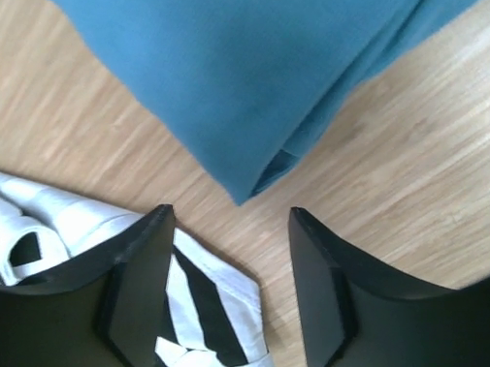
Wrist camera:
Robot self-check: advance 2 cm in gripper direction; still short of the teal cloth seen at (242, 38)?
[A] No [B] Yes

B

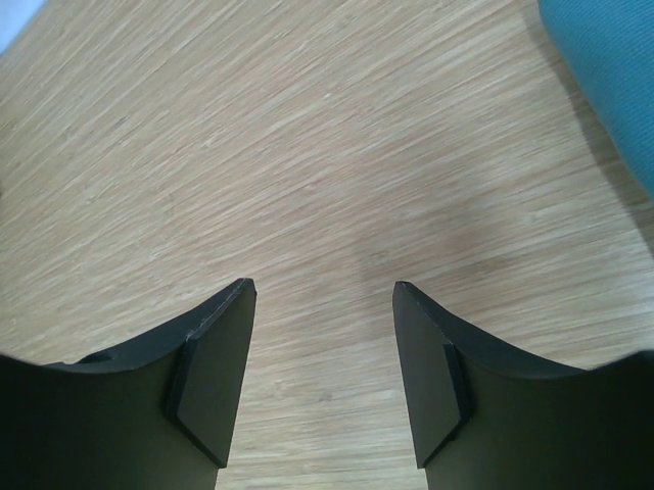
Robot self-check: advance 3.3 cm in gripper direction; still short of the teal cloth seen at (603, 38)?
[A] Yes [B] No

A

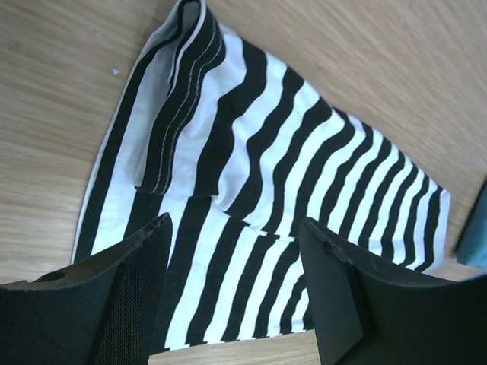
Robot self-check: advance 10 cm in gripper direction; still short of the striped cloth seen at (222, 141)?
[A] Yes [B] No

B

